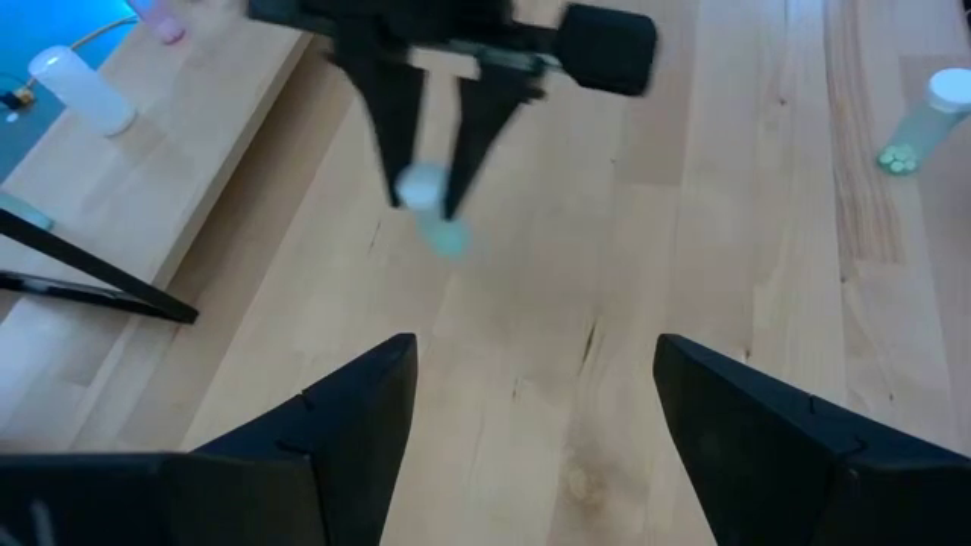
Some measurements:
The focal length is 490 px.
Pointing the TCP at the round cap @ (949,85) means moving it in the image up.
To line the gripper up with the round cap @ (949,85), it needs to move 240 mm right.
Looking down the gripper's axis, the fingertips are behind the small bottle @ (62,73) by 295 mm.
The round cap @ (949,85) lies at roughly 266 mm from the camera.
Lining up the fingers on the small bottle @ (62,73) means moving them 330 mm left and 75 mm up.
